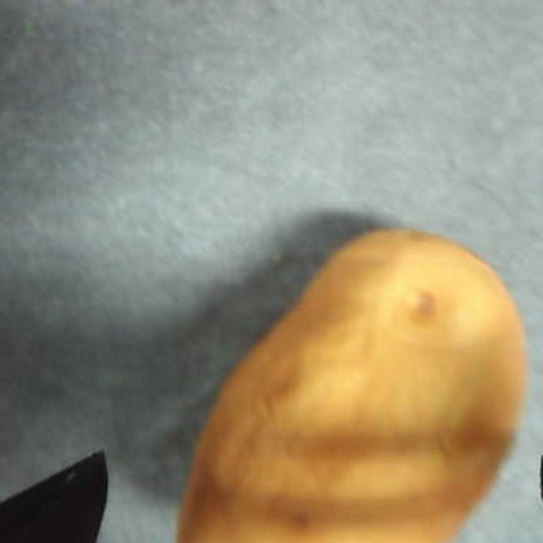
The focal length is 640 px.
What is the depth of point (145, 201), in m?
0.164
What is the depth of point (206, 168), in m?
0.163
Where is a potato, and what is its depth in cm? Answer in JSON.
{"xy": [358, 428], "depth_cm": 12.2}
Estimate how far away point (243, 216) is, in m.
0.165
